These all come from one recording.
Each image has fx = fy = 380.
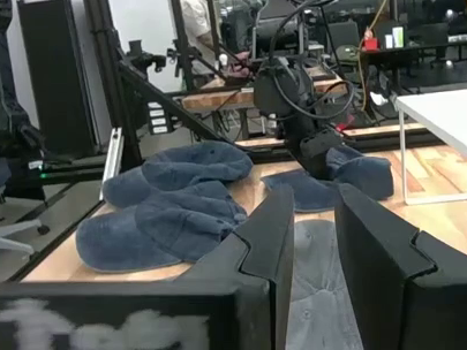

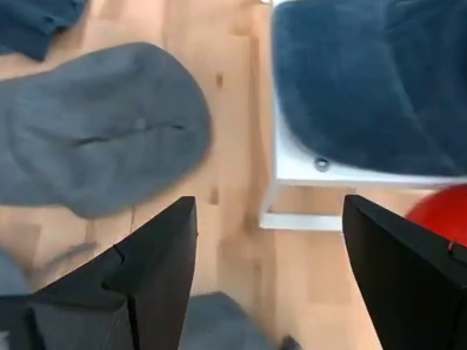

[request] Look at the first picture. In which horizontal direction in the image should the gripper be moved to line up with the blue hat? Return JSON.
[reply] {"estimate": "left"}
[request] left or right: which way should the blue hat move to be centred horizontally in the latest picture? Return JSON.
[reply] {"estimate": "left"}
